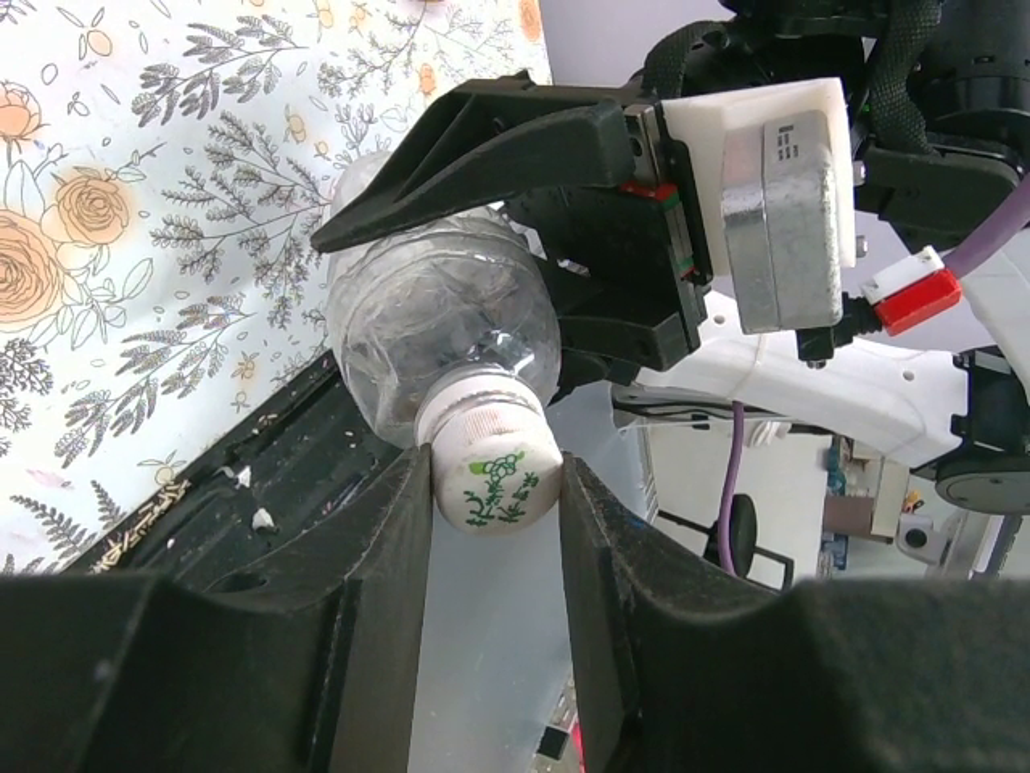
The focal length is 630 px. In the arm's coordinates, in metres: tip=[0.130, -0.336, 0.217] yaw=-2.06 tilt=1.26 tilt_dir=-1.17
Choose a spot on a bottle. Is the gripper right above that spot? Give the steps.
Bottle: at (444, 342)
Where the gripper would land: (50, 426)
Error right in the picture ≈ 0.014 m
Error up in the picture ≈ 0.030 m
Picture right, in the arm's axes = (cos(yaw), sin(yaw)) = (cos(-2.06), sin(-2.06)) = (-0.470, -0.883)
Picture up, in the arm's axes = (-sin(yaw), cos(yaw)) = (0.883, -0.470)
Move = error right · picture right + error up · picture up = 0.014 · (-0.470, -0.883) + 0.030 · (0.883, -0.470) = (0.020, -0.026) m
Target = tip + move = (0.130, -0.336) + (0.020, -0.026) = (0.150, -0.362) m
Distance to move = √(0.020² + (-0.026)²) = 0.033 m
Lined up (within 0.02 m)? 0.033 ≥ 0.02, so no
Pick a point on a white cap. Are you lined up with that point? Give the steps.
White cap: at (485, 425)
Where the gripper would land: (50, 426)
Error right in the picture ≈ -0.014 m, ignoring height (the point only appears right of the landing spot because of the viewpoint)
Error up in the picture ≈ 0.012 m
Picture right, in the arm's axes = (cos(yaw), sin(yaw)) = (cos(-2.06), sin(-2.06)) = (-0.470, -0.883)
Picture up, in the arm's axes = (-sin(yaw), cos(yaw)) = (0.883, -0.470)
Move = error right · picture right + error up · picture up = -0.014 · (-0.470, -0.883) + 0.012 · (0.883, -0.470) = (0.017, 0.007) m
Target = tip + move = (0.130, -0.336) + (0.017, 0.007) = (0.147, -0.329) m
Distance to move = √(0.017² + 0.007²) = 0.018 m
Lined up (within 0.02 m)? 0.018 < 0.02, so yes
